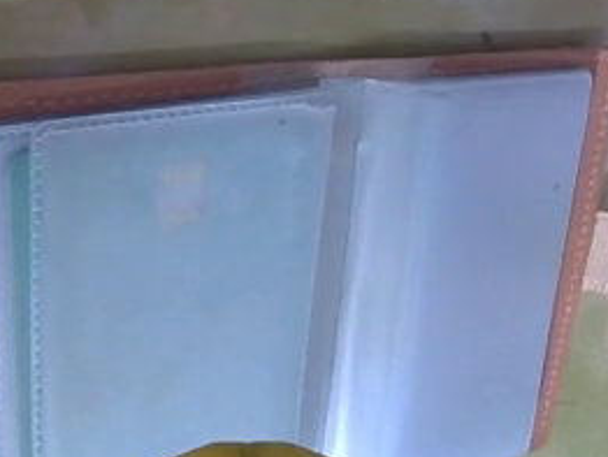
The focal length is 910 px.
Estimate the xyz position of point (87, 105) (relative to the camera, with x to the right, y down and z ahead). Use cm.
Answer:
(-3.2, -1.8, 13.3)

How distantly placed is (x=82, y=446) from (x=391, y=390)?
0.07 meters

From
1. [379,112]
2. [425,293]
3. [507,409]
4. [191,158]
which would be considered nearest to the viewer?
[191,158]

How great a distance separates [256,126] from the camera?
14.7 cm

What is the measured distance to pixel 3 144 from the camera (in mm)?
125

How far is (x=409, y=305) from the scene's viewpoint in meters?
0.18

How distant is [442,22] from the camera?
0.18 m

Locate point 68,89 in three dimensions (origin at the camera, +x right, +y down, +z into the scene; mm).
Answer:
(-35, -21, 133)

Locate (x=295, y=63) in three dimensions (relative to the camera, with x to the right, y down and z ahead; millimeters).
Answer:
(-2, -29, 161)

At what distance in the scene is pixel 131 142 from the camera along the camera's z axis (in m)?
0.14

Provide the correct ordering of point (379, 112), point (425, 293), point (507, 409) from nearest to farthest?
point (379, 112)
point (425, 293)
point (507, 409)

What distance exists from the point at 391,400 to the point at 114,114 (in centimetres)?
8.8

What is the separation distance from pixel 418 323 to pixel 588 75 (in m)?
0.07

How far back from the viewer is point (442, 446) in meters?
0.20

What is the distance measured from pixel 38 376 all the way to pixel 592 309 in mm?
158

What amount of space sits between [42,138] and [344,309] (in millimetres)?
69

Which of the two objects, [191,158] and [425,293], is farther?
[425,293]

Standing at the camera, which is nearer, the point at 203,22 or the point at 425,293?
the point at 203,22

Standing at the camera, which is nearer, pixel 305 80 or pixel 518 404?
pixel 305 80

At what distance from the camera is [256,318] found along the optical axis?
16.1cm

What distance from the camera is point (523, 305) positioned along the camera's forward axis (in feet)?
0.68

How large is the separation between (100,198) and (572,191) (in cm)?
11.4

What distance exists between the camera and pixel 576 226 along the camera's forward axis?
21.5 cm
